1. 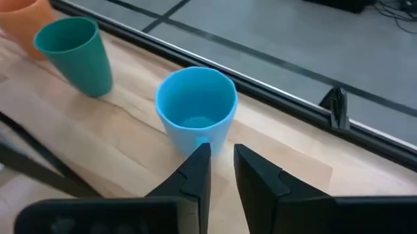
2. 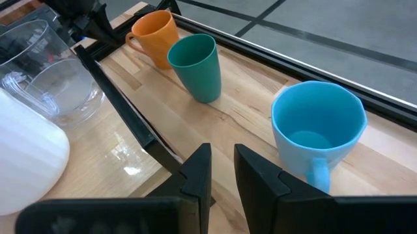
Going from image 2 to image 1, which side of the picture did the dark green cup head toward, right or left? left
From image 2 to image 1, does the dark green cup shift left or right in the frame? left
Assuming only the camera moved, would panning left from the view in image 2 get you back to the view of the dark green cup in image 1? no
